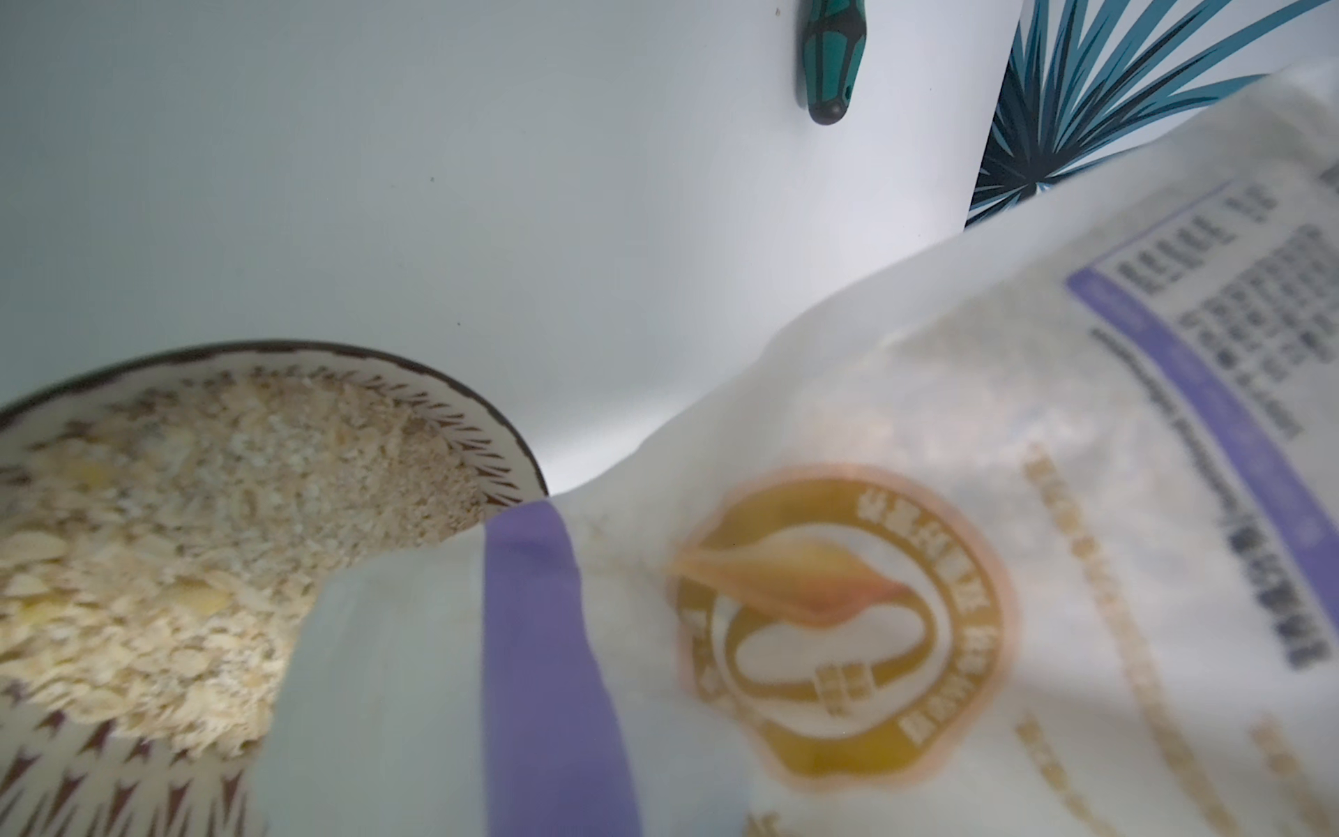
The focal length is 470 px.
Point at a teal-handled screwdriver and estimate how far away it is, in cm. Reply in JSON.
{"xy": [834, 30], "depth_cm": 22.7}
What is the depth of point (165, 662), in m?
0.102
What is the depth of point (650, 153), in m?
0.195
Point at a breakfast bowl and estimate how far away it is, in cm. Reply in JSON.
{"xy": [123, 786], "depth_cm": 9.8}
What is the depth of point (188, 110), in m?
0.103
